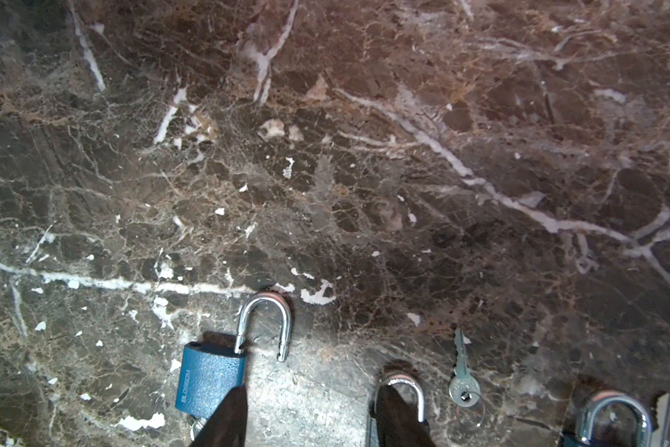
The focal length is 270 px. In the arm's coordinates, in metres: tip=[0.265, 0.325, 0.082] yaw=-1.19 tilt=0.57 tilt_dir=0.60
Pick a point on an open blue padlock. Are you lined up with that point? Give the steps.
Open blue padlock: at (214, 372)
Spot straight below the gripper: (321, 347)
Gap right in the picture: about -0.061 m
Gap up in the picture: about -0.011 m
Picture right, in the arm's axes = (cos(yaw), sin(yaw)) = (cos(-1.19), sin(-1.19)) = (0.372, -0.928)
Picture up, in the arm's axes = (-sin(yaw), cos(yaw)) = (0.928, 0.372)
Move = gap right * picture right + gap up * picture up = -0.061 * (0.372, -0.928) + (-0.011) * (0.928, 0.372) = (-0.033, 0.053) m
New position = tip + move = (0.265, 0.325) + (-0.033, 0.053) = (0.232, 0.378) m
Length of the move = sqrt((-0.033)^2 + 0.053^2) = 0.062 m
Lined up (within 0.02 m)? 0.062 >= 0.02, so no
